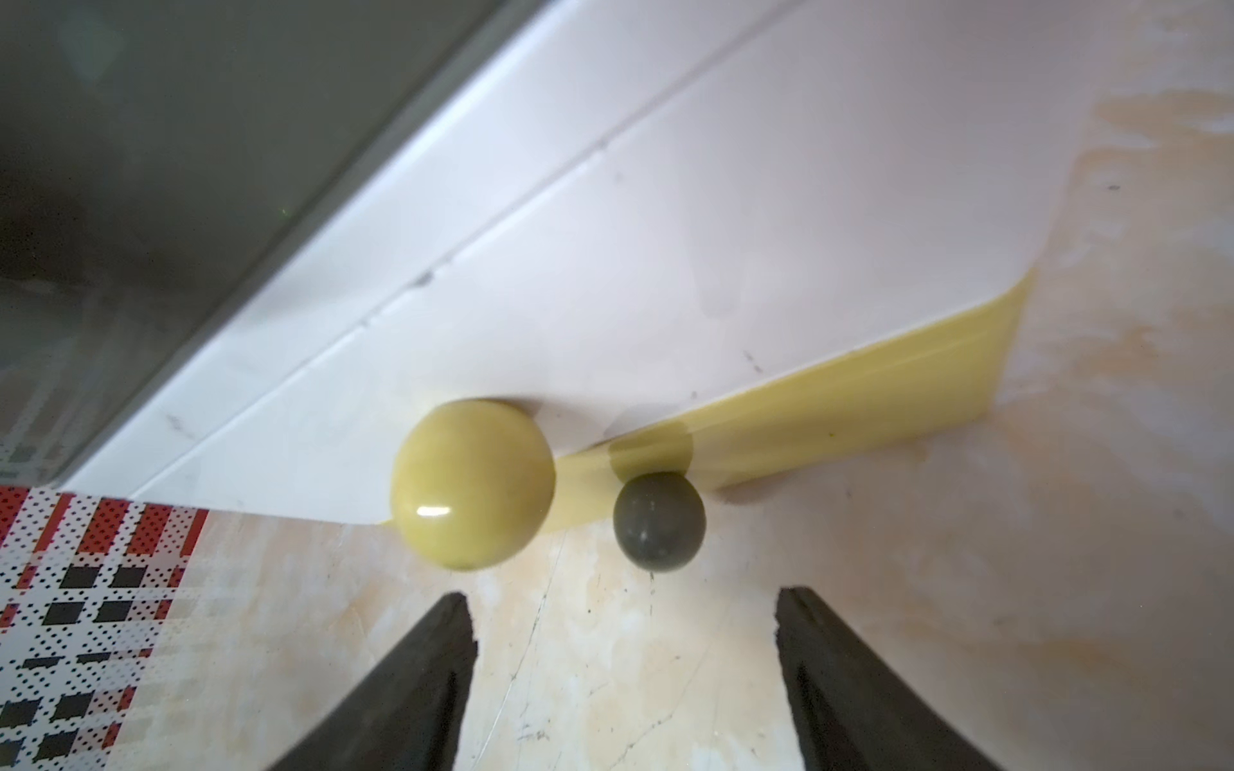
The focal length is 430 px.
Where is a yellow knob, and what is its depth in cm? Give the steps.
Pixel: (473, 483)
Endpoints: (473, 400), (473, 569)
Size in pixels = 569 − 400 = 169 px
True size ≈ 2.8 cm
Distance from the camera = focal length × true size / size in pixels = 430 × 2.8 / 169 = 7.1 cm
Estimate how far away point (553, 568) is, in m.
0.20
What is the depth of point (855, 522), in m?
0.14
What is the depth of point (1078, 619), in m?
0.10
